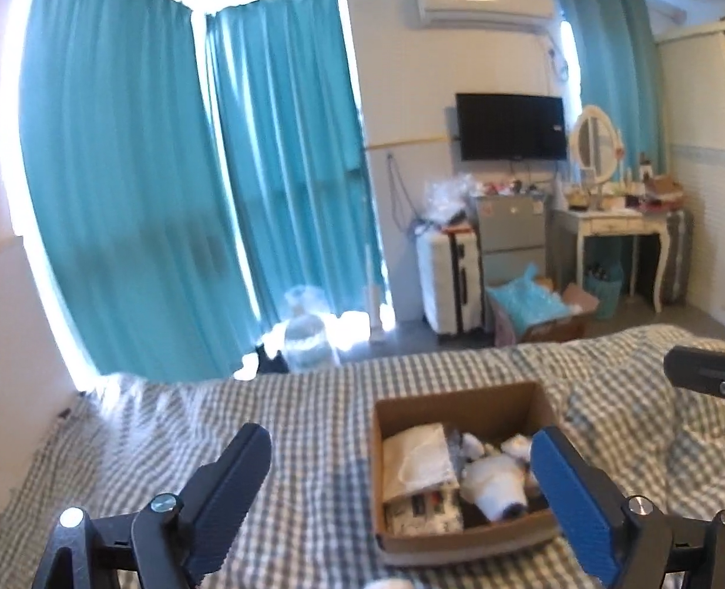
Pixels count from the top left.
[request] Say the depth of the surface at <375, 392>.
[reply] 0.59 m, roughly.
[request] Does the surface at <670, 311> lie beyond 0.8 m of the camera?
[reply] Yes
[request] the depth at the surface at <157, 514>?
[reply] About 0.06 m.
